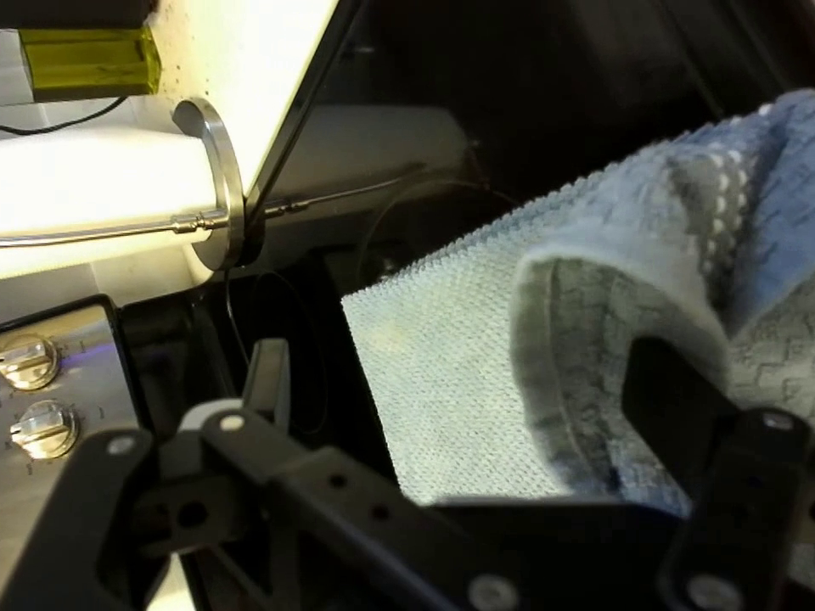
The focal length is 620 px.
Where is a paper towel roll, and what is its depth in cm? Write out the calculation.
Location: (78, 179)
Edge pixels: (12, 139), (37, 271)
Apparent span = sqrt((37 - 12)**2 + (271 - 139)**2) = 134 px
Real span ~ 11.4 cm
Depth = focal length * real span / apparent span = 620 * 11.4 / 134 = 52.7 cm
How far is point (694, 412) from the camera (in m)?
0.131
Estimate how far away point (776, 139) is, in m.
0.163
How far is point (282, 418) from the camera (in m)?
0.134
